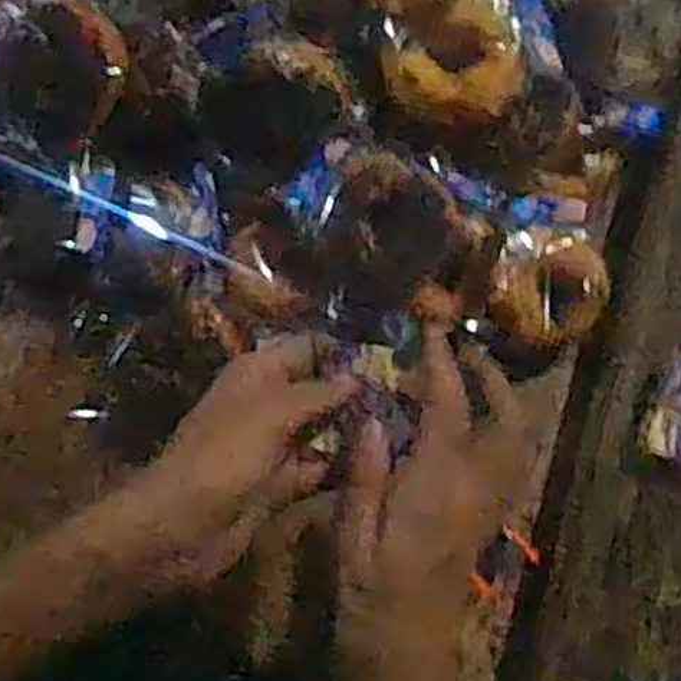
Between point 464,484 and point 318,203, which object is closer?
point 464,484

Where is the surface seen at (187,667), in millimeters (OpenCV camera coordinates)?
(-69, 147, 484)

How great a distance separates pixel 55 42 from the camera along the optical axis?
58.9cm

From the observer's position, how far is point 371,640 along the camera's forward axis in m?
0.471

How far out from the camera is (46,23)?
585 millimetres

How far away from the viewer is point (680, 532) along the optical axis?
59.3 cm

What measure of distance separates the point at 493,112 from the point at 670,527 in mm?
271

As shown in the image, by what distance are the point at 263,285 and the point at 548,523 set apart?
241 millimetres

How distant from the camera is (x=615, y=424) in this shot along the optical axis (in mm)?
611

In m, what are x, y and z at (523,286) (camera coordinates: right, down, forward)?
(0.118, -0.035, 0.616)

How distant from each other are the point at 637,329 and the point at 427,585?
233 millimetres

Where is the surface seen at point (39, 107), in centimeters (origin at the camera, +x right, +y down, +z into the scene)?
(-18.7, -14.7, 60.4)

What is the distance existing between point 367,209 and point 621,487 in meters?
0.231

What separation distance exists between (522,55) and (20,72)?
0.312 m

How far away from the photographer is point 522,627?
65.2cm

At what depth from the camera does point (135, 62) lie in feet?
1.937

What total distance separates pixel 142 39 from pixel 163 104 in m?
0.042

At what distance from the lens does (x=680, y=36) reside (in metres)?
0.613

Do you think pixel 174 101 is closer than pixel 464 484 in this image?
No

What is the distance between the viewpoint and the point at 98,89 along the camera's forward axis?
23.51 inches
